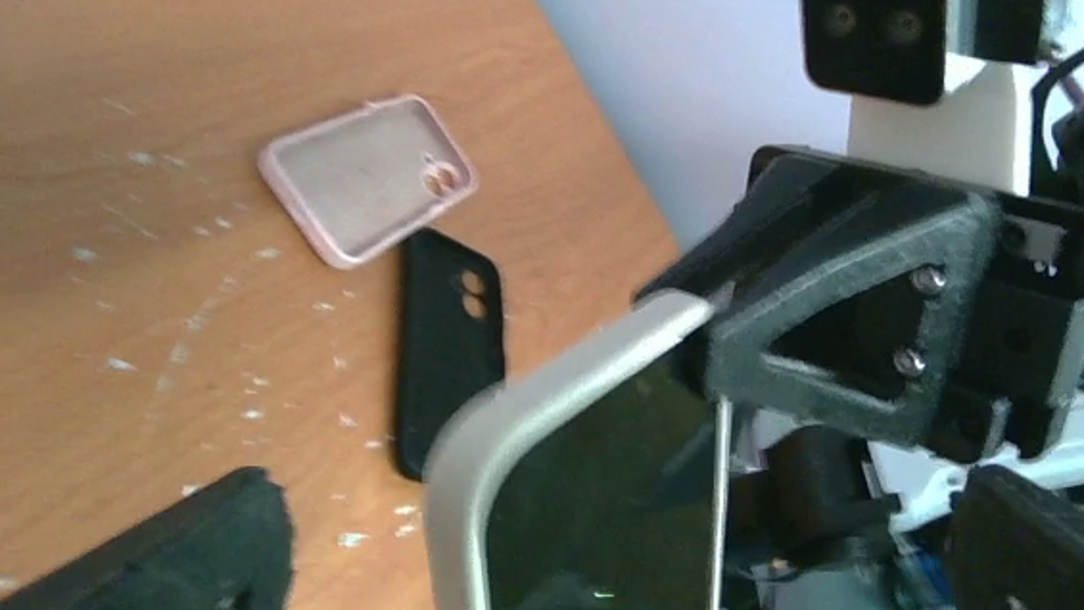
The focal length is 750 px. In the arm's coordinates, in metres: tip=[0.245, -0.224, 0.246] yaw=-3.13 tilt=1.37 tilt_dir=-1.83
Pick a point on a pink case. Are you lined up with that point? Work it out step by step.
Pink case: at (373, 173)
Going straight down, the gripper lands at: (454, 570)
Offset right in the picture ≈ 0.061 m (measured parallel to the ground, though from here the point appears left of the landing spot)
Offset up in the picture ≈ 0.301 m
Picture right, in the arm's axes = (cos(yaw), sin(yaw)) = (cos(-3.13), sin(-3.13)) = (-1.000, -0.012)
Picture up, in the arm's axes = (-sin(yaw), cos(yaw)) = (0.012, -1.000)
Move = offset right · picture right + offset up · picture up = 0.061 · (-1.000, -0.012) + 0.301 · (0.012, -1.000) = (-0.057, -0.302) m
New position = tip + move = (0.245, -0.224) + (-0.057, -0.302) = (0.188, -0.526) m
Distance to move = √((-0.057)² + (-0.302)²) = 0.307 m
Lined up (within 0.02 m)? 0.307 ≥ 0.02, so no
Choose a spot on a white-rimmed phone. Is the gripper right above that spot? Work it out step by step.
White-rimmed phone: at (578, 480)
Going straight down, the gripper lands at: (454, 570)
Offset right in the picture ≈ 0.018 m
Offset up in the picture ≈ 0.020 m
Picture right, in the arm's axes = (cos(yaw), sin(yaw)) = (cos(-3.13), sin(-3.13)) = (-1.000, -0.012)
Picture up, in the arm's axes = (-sin(yaw), cos(yaw)) = (0.012, -1.000)
Move = offset right · picture right + offset up · picture up = 0.018 · (-1.000, -0.012) + 0.020 · (0.012, -1.000) = (-0.018, -0.020) m
New position = tip + move = (0.245, -0.224) + (-0.018, -0.020) = (0.227, -0.244) m
Distance to move = √((-0.018)² + (-0.020)²) = 0.027 m
Lined up (within 0.02 m)? 0.027 ≥ 0.02, so no
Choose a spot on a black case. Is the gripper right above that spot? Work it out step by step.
Black case: at (449, 351)
Going straight down, the gripper lands at: (454, 570)
Offset right in the picture ≈ 0.144 m
Offset up in the picture ≈ 0.220 m
Picture right, in the arm's axes = (cos(yaw), sin(yaw)) = (cos(-3.13), sin(-3.13)) = (-1.000, -0.012)
Picture up, in the arm's axes = (-sin(yaw), cos(yaw)) = (0.012, -1.000)
Move = offset right · picture right + offset up · picture up = 0.144 · (-1.000, -0.012) + 0.220 · (0.012, -1.000) = (-0.141, -0.222) m
New position = tip + move = (0.245, -0.224) + (-0.141, -0.222) = (0.104, -0.446) m
Distance to move = √((-0.141)² + (-0.222)²) = 0.263 m
Lined up (within 0.02 m)? 0.263 ≥ 0.02, so no
